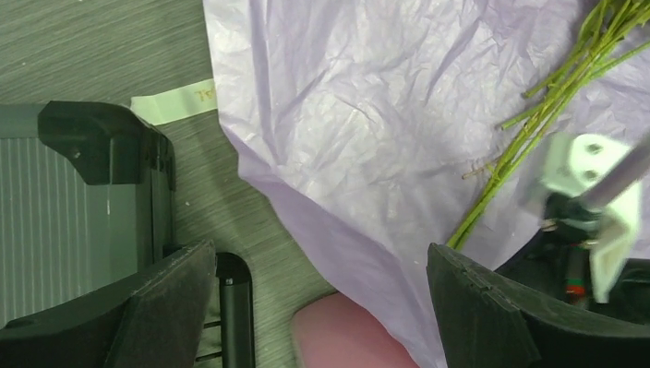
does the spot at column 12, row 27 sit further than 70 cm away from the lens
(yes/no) no
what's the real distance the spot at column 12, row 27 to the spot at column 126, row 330 35.3 cm
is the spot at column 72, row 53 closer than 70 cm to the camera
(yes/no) yes
